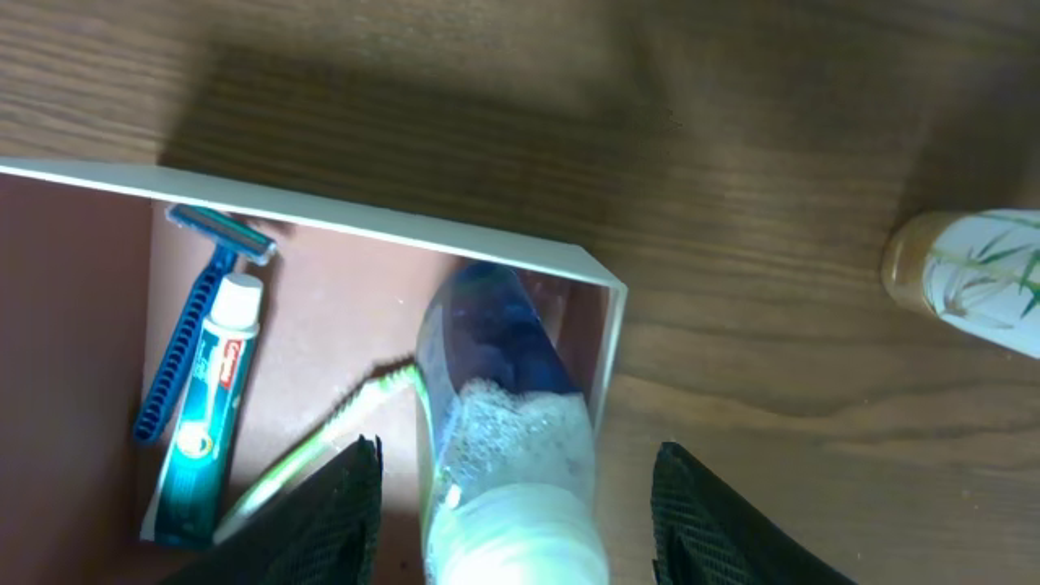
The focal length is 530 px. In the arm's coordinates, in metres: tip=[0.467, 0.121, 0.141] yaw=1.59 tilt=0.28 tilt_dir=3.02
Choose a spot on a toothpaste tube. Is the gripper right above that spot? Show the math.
Toothpaste tube: at (213, 405)
Going straight down, the gripper lands at: (511, 433)
Error right in the picture ≈ -0.122 m
Error up in the picture ≈ -0.032 m (measured in the arm's xy plane; from this camera angle, the point appears above the landing spot)
Picture right, in the arm's axes = (cos(yaw), sin(yaw)) = (cos(1.59), sin(1.59)) = (-0.019, 1.000)
Picture up, in the arm's axes = (-sin(yaw), cos(yaw)) = (-1.000, -0.019)
Move = error right × picture right + error up × picture up = -0.122 × (-0.019, 1.000) + (-0.032) × (-1.000, -0.019) = (0.034, -0.121) m
Goal = tip + move = (0.467, 0.121) + (0.034, -0.121) = (0.501, 0.000) m
Length of the move = √(0.034² + (-0.121)²) = 0.126 m
Lined up (within 0.02 m)? 0.126 ≥ 0.02, so no
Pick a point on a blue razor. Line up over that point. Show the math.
Blue razor: at (181, 332)
Going straight down, the gripper lands at: (511, 433)
Error right in the picture ≈ -0.138 m
Error up in the picture ≈ -0.003 m
Picture right, in the arm's axes = (cos(yaw), sin(yaw)) = (cos(1.59), sin(1.59)) = (-0.019, 1.000)
Picture up, in the arm's axes = (-sin(yaw), cos(yaw)) = (-1.000, -0.019)
Move = error right × picture right + error up × picture up = -0.138 × (-0.019, 1.000) + (-0.003) × (-1.000, -0.019) = (0.006, -0.138) m
Goal = tip + move = (0.467, 0.121) + (0.006, -0.138) = (0.473, -0.017) m
Length of the move = √(0.006² + (-0.138)²) = 0.138 m
Lined up before moving (within 0.02 m)? 0.138 ≥ 0.02, so no
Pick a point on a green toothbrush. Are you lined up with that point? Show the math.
Green toothbrush: at (309, 452)
Going straight down, the gripper lands at: (511, 433)
Error right in the picture ≈ -0.090 m
Error up in the picture ≈ -0.062 m
Picture right, in the arm's axes = (cos(yaw), sin(yaw)) = (cos(1.59), sin(1.59)) = (-0.019, 1.000)
Picture up, in the arm's axes = (-sin(yaw), cos(yaw)) = (-1.000, -0.019)
Move = error right × picture right + error up × picture up = -0.090 × (-0.019, 1.000) + (-0.062) × (-1.000, -0.019) = (0.064, -0.089) m
Goal = tip + move = (0.467, 0.121) + (0.064, -0.089) = (0.531, 0.032) m
Length of the move = √(0.064² + (-0.089)²) = 0.110 m
Lined up (within 0.02 m)? 0.110 ≥ 0.02, so no
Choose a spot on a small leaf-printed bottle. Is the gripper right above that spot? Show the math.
Small leaf-printed bottle: at (967, 280)
Going straight down, the gripper lands at: (511, 433)
Error right in the picture ≈ 0.167 m
Error up in the picture ≈ 0.024 m
Picture right, in the arm's axes = (cos(yaw), sin(yaw)) = (cos(1.59), sin(1.59)) = (-0.019, 1.000)
Picture up, in the arm's axes = (-sin(yaw), cos(yaw)) = (-1.000, -0.019)
Move = error right × picture right + error up × picture up = 0.167 × (-0.019, 1.000) + 0.024 × (-1.000, -0.019) = (-0.027, 0.167) m
Goal = tip + move = (0.467, 0.121) + (-0.027, 0.167) = (0.440, 0.288) m
Length of the move = √((-0.027)² + 0.167²) = 0.169 m
Lined up (within 0.02 m)? 0.169 ≥ 0.02, so no
